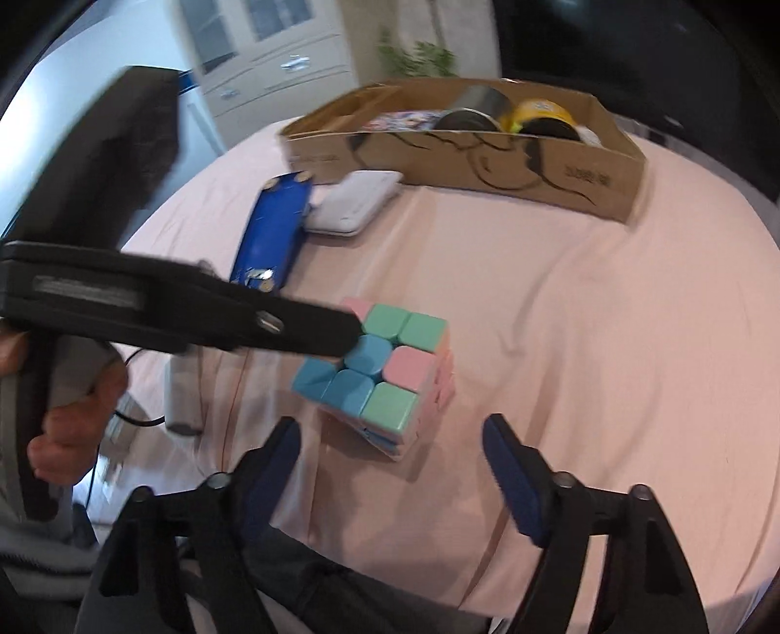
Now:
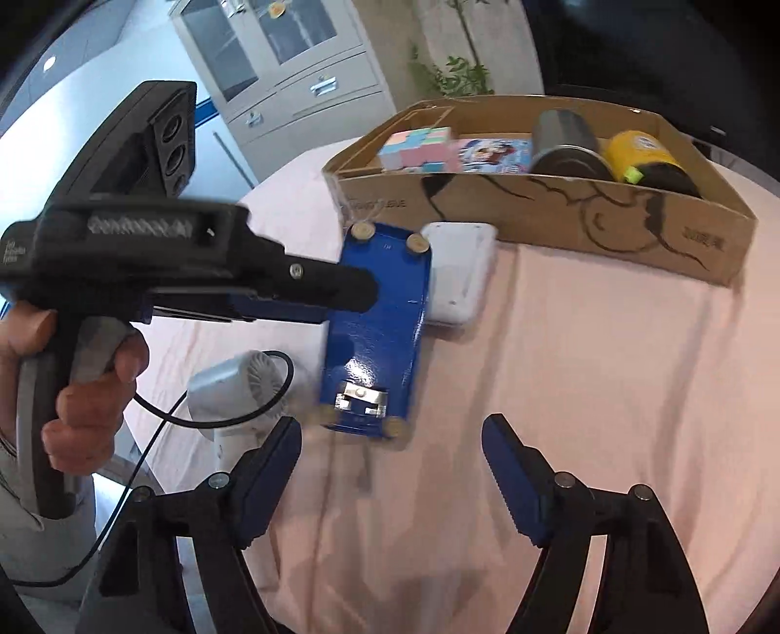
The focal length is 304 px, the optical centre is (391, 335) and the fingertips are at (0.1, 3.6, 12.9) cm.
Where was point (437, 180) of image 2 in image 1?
[358, 138]
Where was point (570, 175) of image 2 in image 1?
[459, 129]
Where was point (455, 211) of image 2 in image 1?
[372, 162]
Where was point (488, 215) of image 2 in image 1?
[397, 164]
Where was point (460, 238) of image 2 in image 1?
[367, 180]
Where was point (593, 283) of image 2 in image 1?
[475, 210]
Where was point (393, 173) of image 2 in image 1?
[328, 134]
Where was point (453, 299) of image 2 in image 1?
[345, 216]
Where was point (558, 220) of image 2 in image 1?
[451, 165]
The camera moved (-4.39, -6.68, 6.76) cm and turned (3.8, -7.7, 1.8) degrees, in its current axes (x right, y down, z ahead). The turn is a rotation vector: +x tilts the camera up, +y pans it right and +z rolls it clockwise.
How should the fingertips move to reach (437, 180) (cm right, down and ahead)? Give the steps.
Same point in image 1: (358, 138)
Lens distortion: too large to triangulate
Depth ≈ 23.9 cm
Right of the camera ≈ 4.0 cm
Down from the camera ≈ -13.5 cm
From the fingertips = (right, down, depth) - fingertips = (4.0, -13.5, 23.9) - (0.1, 3.6, 12.9) = (3.9, -17.1, 11.0) cm
Between the fingers? no
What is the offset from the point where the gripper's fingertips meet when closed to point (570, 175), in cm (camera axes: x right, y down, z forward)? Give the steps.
Same point in image 1: (459, 129)
Lens distortion: too large to triangulate
Depth ≈ 19.0 cm
Right of the camera ≈ 14.5 cm
Down from the camera ≈ -13.0 cm
From the fingertips = (right, down, depth) - fingertips = (14.5, -13.0, 19.0) - (0.1, 3.6, 12.9) = (14.4, -16.6, 6.1) cm
Between the fingers? no
